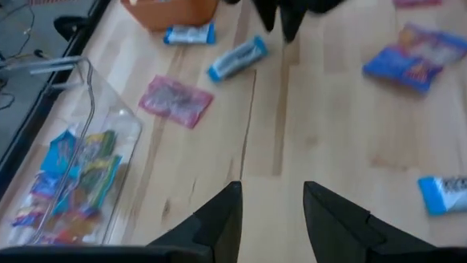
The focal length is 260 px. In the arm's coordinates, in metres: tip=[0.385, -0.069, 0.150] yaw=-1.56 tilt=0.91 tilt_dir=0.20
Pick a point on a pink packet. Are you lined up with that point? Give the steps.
Pink packet: at (173, 100)
Spot straight below the gripper: (300, 250)
Offset right in the image ≈ -0.158 m
Offset up in the image ≈ 0.205 m
Image right, in the arm's axes = (cos(yaw), sin(yaw)) = (cos(-1.56), sin(-1.56)) = (0.011, -1.000)
Image up, in the arm's axes = (-sin(yaw), cos(yaw)) = (1.000, 0.011)
Move = offset right × image right + offset up × image up = -0.158 × (0.011, -1.000) + 0.205 × (1.000, 0.011) = (0.203, 0.160) m
New position = tip + move = (0.385, -0.069) + (0.203, 0.160) = (0.588, 0.091) m
Distance to move = √(0.203² + 0.160²) = 0.258 m
Lined up (within 0.02 m)? 0.258 ≥ 0.02, so no
